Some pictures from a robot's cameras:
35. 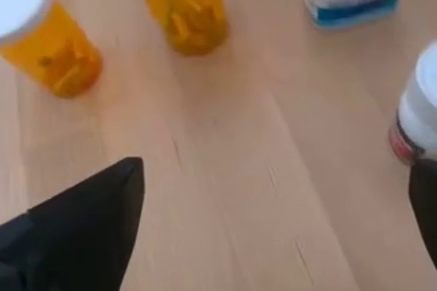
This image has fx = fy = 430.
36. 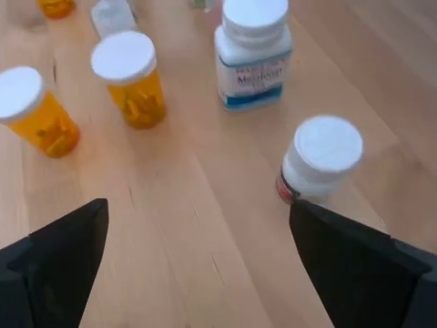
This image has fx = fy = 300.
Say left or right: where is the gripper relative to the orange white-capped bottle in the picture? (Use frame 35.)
right

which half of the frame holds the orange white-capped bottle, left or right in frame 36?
left

